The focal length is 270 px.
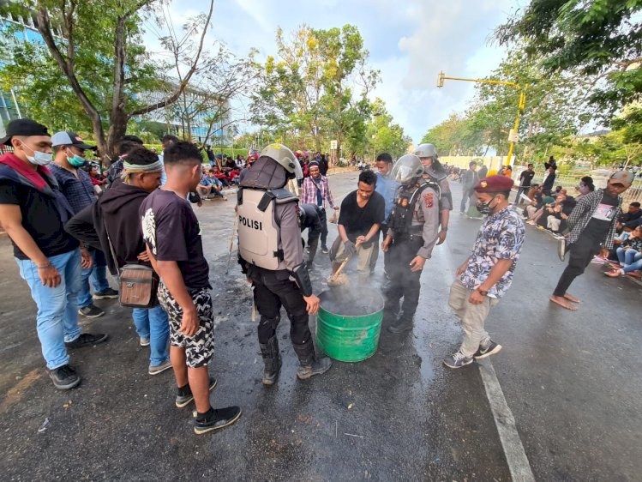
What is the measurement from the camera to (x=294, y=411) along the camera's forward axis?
2275 mm

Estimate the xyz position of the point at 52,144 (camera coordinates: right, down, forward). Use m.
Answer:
(-2.56, -0.92, 2.59)

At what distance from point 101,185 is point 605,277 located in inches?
527

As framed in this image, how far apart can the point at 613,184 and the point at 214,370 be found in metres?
5.68

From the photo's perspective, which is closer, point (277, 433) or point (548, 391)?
point (277, 433)

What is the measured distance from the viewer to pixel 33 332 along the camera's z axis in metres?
3.13

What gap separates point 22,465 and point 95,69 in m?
12.7

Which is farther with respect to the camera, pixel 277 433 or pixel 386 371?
pixel 386 371

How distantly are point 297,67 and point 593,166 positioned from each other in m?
36.9

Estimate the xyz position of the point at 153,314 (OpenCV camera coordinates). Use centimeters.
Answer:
(-149, 65, 240)

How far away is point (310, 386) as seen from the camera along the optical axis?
2524mm

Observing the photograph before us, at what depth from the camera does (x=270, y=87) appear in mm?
14509

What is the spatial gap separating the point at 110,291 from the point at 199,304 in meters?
3.03

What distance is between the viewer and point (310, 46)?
87.3 feet

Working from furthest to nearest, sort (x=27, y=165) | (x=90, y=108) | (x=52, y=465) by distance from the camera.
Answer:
1. (x=90, y=108)
2. (x=27, y=165)
3. (x=52, y=465)

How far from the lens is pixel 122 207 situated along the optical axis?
6.71ft

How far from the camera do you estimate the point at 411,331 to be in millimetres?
3402

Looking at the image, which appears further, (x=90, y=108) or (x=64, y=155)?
(x=90, y=108)

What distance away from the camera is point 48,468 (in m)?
1.81

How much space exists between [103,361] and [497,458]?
11.8ft

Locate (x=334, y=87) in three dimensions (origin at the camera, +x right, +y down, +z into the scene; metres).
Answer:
(1.49, -16.49, 28.94)

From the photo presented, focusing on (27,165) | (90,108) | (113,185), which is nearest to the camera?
(27,165)

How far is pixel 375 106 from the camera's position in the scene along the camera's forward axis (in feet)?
120
